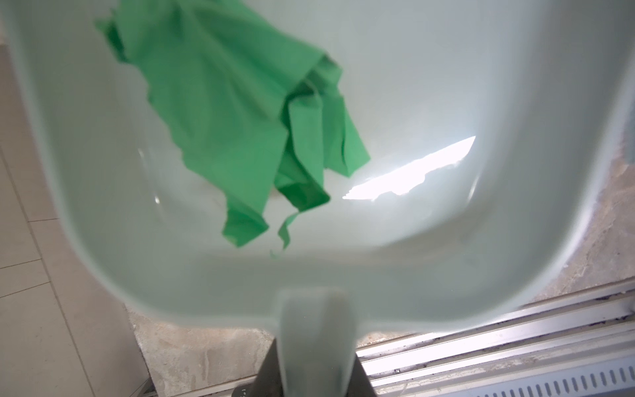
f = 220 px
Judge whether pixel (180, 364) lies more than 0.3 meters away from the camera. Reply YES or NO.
YES.
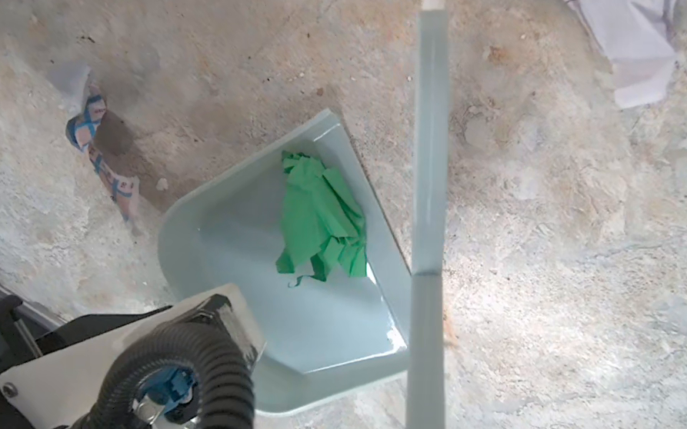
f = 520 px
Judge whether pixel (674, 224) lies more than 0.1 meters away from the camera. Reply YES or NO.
YES.
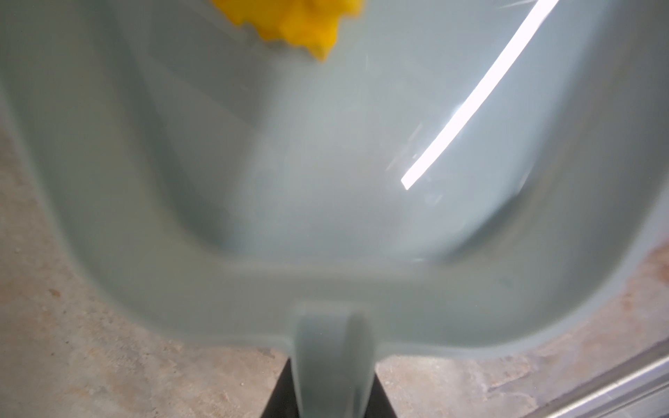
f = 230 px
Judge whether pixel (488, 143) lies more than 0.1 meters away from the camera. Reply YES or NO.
NO.
